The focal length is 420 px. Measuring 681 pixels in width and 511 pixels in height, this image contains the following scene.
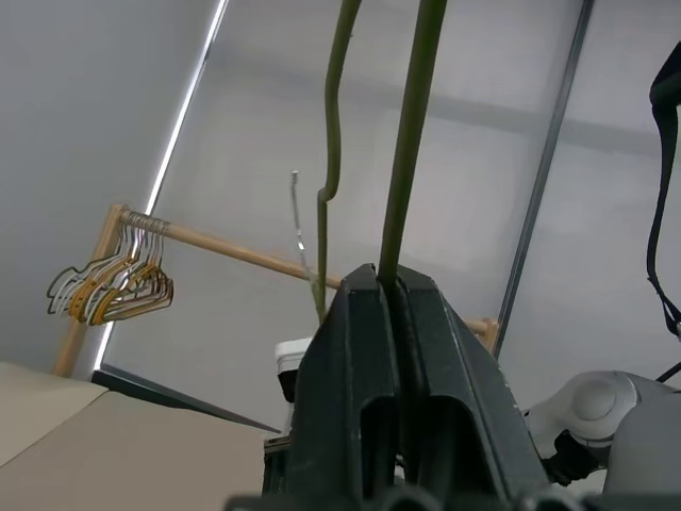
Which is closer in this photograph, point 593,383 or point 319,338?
point 319,338

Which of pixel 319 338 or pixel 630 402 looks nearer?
pixel 319 338

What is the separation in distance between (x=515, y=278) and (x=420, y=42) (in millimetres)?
1276

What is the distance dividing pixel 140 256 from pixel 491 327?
67.0 centimetres

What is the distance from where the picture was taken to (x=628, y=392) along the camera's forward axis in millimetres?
304

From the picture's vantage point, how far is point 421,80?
6.5cm

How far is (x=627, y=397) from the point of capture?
0.991 feet

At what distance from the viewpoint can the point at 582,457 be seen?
12.56 inches

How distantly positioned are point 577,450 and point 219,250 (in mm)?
651

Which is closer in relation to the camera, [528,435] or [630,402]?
[528,435]

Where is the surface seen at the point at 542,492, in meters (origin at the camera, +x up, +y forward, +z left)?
(-0.031, 0.054, -0.026)

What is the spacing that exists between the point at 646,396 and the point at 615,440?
3.9cm

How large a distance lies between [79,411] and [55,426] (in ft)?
0.219

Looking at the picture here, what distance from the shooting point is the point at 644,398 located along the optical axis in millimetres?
296

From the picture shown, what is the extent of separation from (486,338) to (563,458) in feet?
1.234

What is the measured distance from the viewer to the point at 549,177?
48.77 inches

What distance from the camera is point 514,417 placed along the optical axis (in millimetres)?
63

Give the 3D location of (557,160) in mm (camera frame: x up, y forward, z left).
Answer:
(288, 1238, -648)

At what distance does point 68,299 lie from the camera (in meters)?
0.693

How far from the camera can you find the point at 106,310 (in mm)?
707

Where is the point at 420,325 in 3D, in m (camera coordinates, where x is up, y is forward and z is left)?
(-0.011, 0.069, -0.013)
